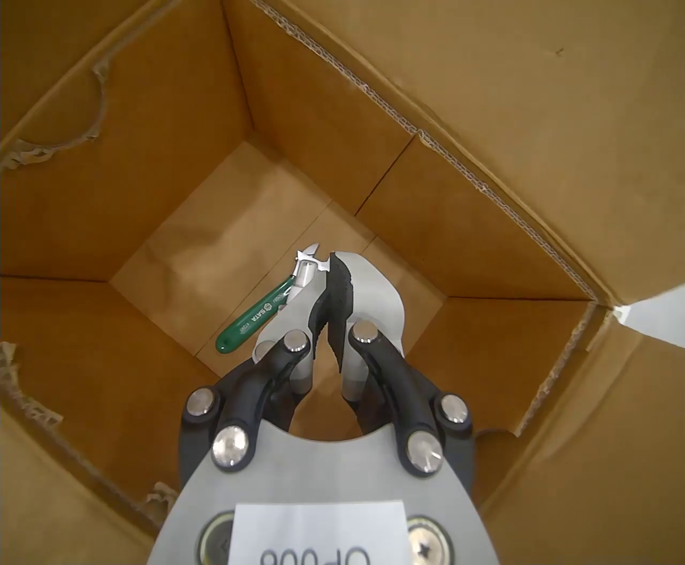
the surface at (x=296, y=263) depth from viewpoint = 27 centimetres.
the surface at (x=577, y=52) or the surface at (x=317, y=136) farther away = The surface at (x=317, y=136).
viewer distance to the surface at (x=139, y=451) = 13 centimetres.
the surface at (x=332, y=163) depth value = 22 centimetres.
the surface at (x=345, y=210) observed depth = 28 centimetres.
